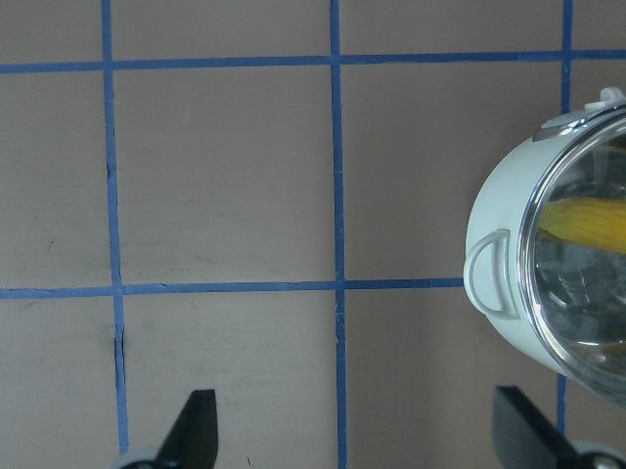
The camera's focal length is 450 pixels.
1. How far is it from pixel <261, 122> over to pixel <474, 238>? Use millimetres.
246 mm.
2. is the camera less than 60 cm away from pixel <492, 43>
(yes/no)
Yes.
